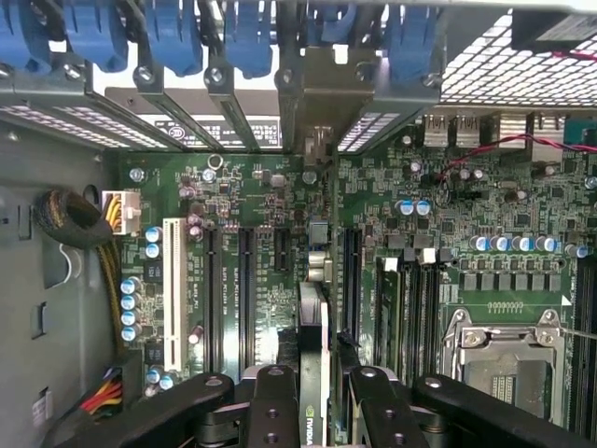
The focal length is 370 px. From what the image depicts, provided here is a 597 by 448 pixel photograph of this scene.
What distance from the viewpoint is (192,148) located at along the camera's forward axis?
0.206m

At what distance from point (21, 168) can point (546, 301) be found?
28.2cm

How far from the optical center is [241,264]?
0.216 meters

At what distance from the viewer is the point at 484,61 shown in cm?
12.8

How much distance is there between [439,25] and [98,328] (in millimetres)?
212

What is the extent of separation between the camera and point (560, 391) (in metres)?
0.224

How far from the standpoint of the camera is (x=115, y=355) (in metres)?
0.219

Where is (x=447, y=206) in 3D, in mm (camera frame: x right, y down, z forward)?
(89, -13, 217)

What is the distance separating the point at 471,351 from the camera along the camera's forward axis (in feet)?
0.715

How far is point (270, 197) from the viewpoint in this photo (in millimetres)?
215

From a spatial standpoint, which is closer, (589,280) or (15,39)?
(15,39)

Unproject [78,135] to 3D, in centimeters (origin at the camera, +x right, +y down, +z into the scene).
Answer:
(-9.9, -4.2, 16.5)

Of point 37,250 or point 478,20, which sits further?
point 37,250

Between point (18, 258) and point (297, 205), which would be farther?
point (297, 205)

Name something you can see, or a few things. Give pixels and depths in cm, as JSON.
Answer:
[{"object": "green motherboard", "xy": [242, 214], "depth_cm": 21.5}, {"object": "thin black gpu", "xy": [313, 344], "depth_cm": 12.9}]

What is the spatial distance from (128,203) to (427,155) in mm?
170

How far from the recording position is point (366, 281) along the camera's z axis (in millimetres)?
218

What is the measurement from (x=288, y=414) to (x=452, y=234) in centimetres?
16.9
